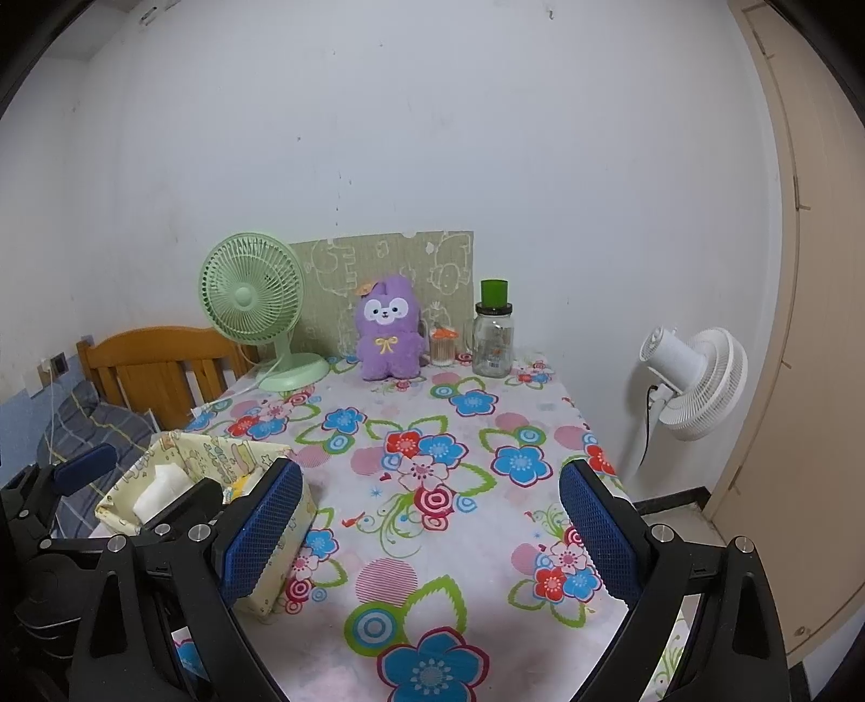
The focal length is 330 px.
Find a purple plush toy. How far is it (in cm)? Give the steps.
Position in the image: (392, 344)
Edges: (357, 328), (418, 326)
Size in the image = √((418 - 357)² + (328 - 326)²) = 61 px
Actual size ≈ 12.6 cm
Depth = focal length × actual size / size in the image = 330 × 12.6 / 61 = 68.2 cm
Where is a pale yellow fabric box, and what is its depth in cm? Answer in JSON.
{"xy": [220, 459], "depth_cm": 32.1}
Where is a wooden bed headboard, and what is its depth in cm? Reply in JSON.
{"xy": [145, 362], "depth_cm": 78.7}
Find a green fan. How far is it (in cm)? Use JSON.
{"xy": [250, 288], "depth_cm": 51.2}
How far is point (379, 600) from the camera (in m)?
0.246
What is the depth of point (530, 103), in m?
0.546
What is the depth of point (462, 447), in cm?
45.7
